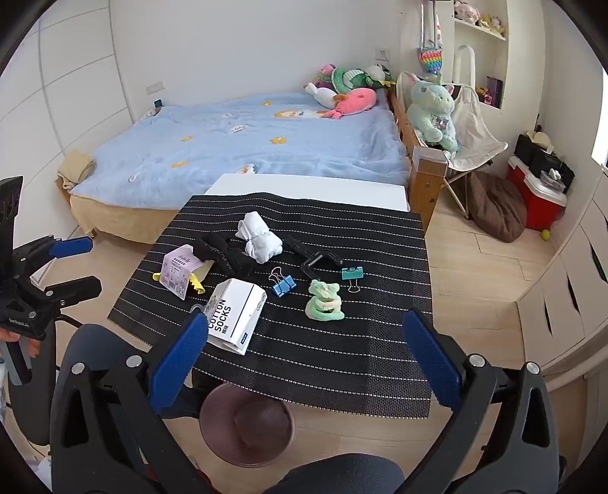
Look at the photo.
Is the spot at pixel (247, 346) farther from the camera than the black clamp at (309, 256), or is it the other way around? The black clamp at (309, 256)
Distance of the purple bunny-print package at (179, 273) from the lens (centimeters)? Approx. 26.9 centimetres
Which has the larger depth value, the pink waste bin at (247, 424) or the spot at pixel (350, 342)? The pink waste bin at (247, 424)
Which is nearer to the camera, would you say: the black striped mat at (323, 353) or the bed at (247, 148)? The black striped mat
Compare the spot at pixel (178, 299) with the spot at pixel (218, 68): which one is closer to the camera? The spot at pixel (178, 299)
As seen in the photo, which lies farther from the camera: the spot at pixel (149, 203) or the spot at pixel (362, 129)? The spot at pixel (362, 129)
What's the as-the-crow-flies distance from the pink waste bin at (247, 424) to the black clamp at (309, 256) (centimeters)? Approx. 53.6 centimetres
